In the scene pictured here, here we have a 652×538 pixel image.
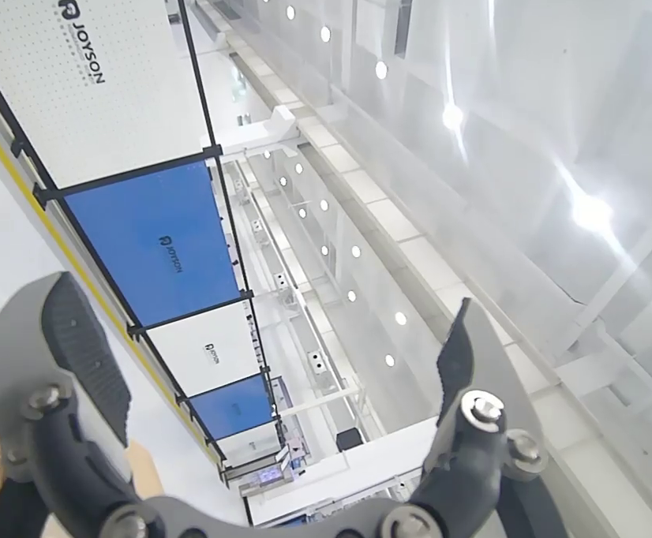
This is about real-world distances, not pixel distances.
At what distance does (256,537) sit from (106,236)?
9.393ft

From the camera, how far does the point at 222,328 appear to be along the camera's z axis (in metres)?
3.582

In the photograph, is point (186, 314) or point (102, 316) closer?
point (102, 316)

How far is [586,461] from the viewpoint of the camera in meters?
4.542

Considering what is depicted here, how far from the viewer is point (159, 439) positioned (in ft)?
10.138

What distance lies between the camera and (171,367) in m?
3.685

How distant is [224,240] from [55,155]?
1.277 metres

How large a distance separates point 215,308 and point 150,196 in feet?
4.301

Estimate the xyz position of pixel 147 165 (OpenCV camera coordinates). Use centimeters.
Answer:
(-112.5, -66.5, 227.3)

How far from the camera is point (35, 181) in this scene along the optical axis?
2.087 m

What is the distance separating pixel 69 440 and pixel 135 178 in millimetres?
2593

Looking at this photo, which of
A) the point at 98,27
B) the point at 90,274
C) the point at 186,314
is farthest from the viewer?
the point at 186,314

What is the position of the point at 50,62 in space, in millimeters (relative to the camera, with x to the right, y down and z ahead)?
(-1401, -1066, 1735)

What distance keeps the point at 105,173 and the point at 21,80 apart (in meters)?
0.638

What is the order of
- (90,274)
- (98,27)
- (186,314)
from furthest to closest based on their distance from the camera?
(186,314) → (90,274) → (98,27)

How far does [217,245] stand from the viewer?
2916 mm

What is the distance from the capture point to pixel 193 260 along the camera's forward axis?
2.916 metres

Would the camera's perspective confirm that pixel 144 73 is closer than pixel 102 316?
Yes

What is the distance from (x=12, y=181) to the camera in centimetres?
181.2

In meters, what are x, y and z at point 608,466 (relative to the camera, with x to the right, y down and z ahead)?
(3.255, 2.281, 4.496)

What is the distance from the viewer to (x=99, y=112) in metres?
1.970

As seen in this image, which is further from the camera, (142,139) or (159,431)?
(159,431)

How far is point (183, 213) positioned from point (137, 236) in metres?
0.379
